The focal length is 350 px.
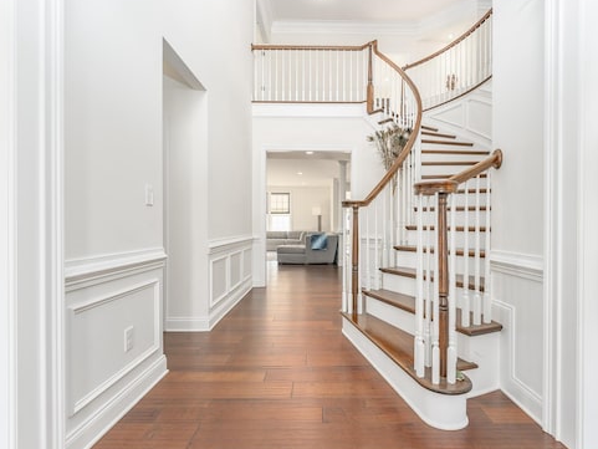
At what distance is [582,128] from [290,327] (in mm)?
2616

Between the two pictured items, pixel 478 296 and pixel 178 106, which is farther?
pixel 178 106

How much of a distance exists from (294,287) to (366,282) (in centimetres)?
241

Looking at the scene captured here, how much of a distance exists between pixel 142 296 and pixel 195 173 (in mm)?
1405

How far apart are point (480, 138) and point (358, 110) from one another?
189 centimetres

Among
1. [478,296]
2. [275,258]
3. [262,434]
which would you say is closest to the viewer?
[262,434]

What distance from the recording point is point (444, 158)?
185 inches

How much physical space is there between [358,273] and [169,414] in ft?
5.83

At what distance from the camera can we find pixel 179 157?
322 cm

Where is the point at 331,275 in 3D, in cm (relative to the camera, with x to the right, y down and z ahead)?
(64, 98, 680)

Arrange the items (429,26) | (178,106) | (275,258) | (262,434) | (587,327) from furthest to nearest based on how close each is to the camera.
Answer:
(275,258) > (429,26) > (178,106) > (262,434) > (587,327)

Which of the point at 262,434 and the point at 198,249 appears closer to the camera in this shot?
the point at 262,434

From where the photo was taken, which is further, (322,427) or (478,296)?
(478,296)

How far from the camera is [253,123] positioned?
5.64 m

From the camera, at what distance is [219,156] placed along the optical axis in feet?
11.9

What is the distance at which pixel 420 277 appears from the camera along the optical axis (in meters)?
1.79

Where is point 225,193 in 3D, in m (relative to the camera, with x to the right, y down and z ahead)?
(-0.77, -0.33, 3.85)

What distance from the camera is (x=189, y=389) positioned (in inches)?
82.1

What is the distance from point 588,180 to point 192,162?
283 centimetres

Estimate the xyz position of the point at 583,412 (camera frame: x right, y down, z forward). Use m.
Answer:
(1.16, 0.76, 1.36)

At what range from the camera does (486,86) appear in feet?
16.0

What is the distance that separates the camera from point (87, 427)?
1571 mm

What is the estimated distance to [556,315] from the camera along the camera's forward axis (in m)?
1.48
